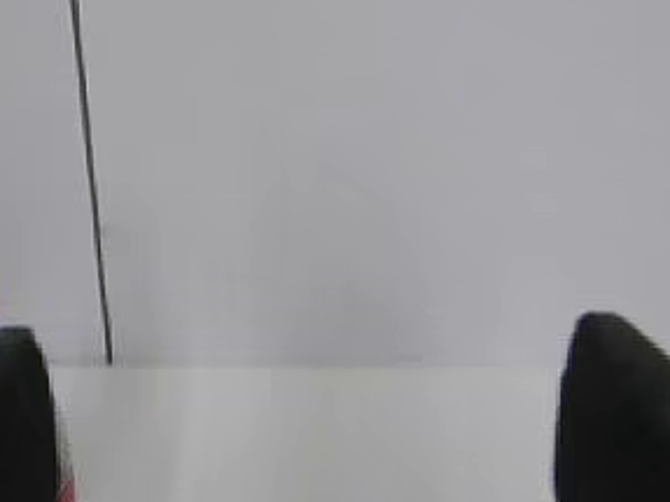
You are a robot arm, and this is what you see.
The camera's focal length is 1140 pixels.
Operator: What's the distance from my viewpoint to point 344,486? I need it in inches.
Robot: around 18.8 inches
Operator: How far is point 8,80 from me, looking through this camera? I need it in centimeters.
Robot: around 51.7 centimeters
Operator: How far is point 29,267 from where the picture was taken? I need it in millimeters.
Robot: around 565 millimeters
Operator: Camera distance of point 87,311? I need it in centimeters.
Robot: around 58.0 centimeters
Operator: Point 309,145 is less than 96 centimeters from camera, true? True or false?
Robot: true
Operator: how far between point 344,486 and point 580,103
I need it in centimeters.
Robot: around 20.3 centimeters
